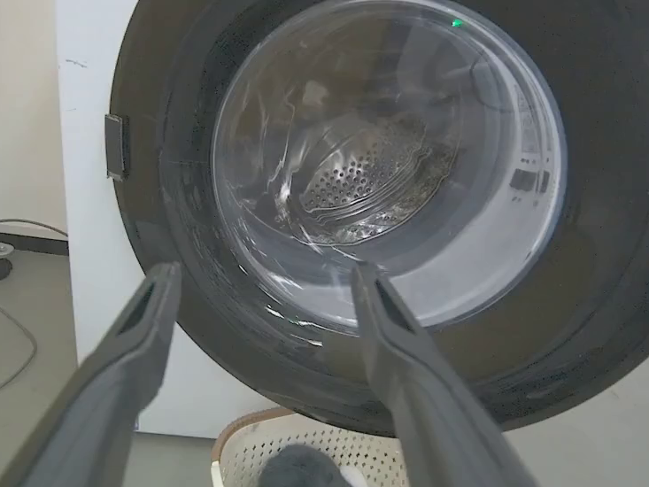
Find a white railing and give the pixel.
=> I can't spot any white railing.
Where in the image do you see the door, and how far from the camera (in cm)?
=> column 640, row 208, 33.6 centimetres
